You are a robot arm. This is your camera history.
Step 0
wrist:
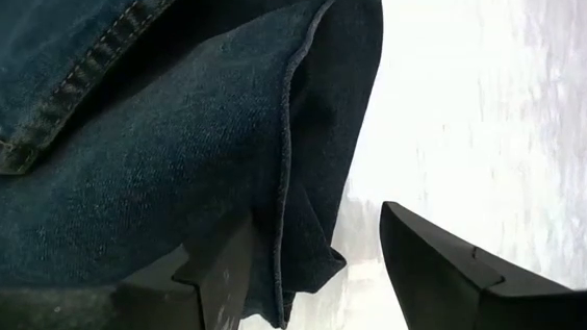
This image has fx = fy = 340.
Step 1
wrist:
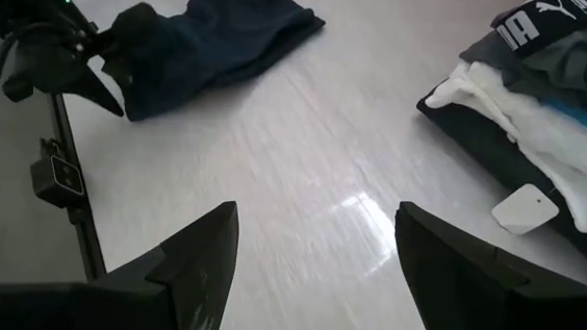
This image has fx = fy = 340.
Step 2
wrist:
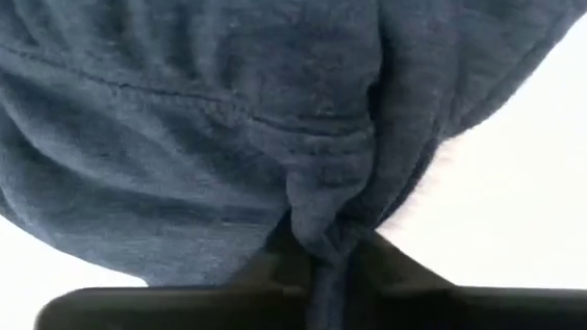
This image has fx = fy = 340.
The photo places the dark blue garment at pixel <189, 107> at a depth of 10.8 centimetres.
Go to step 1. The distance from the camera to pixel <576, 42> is 25.3 centimetres.
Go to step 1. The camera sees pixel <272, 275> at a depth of 33.7 centimetres.
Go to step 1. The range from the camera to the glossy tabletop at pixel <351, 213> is 36.1 centimetres.
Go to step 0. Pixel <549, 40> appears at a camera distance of 19.9 centimetres.
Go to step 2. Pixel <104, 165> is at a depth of 12.4 centimetres.
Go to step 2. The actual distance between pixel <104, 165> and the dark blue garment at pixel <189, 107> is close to 4.5 centimetres.
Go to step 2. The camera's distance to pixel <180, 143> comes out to 11.1 centimetres.
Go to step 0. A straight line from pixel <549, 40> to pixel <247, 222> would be 21.3 centimetres long.
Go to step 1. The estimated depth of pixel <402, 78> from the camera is 44.6 centimetres.
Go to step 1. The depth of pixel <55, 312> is 3.4 centimetres.
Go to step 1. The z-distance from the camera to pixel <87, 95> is 38.9 centimetres.
